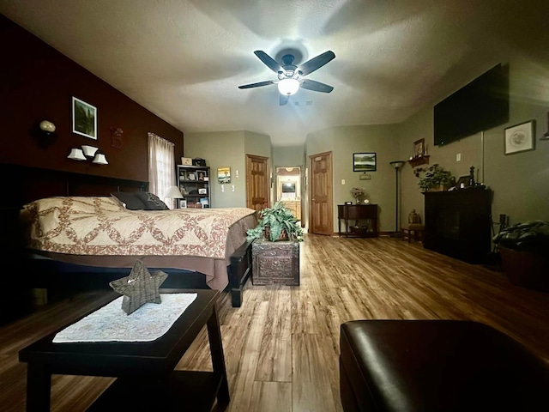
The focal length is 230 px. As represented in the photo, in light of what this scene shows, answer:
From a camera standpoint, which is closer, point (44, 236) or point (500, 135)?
point (44, 236)

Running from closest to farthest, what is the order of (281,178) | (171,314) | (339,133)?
1. (171,314)
2. (339,133)
3. (281,178)

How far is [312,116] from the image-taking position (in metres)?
4.78

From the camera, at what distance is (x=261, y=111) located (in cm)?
445

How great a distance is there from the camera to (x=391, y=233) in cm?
538

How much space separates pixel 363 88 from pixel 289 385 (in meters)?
3.86

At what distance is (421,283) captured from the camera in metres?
2.35

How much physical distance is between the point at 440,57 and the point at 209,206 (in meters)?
4.90

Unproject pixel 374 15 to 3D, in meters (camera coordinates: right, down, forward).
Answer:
(0.92, -1.75, 2.09)

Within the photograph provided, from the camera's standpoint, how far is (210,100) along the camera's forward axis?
392 centimetres

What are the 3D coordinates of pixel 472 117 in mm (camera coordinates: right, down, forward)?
(2843, -1276, 3271)

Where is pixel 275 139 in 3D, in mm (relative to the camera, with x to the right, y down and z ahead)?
(38, -1974, 6758)

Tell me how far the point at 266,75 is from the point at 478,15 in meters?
2.24

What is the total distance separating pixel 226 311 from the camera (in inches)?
74.1

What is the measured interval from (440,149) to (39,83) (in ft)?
18.7

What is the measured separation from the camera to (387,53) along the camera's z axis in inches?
104

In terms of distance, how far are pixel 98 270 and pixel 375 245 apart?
4231 millimetres

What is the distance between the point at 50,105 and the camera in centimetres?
249

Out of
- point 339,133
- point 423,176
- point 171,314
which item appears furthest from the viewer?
point 339,133

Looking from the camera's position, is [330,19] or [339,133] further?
[339,133]

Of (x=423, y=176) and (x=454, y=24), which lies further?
(x=423, y=176)

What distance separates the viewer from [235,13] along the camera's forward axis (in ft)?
6.77

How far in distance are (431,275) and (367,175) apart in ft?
10.6
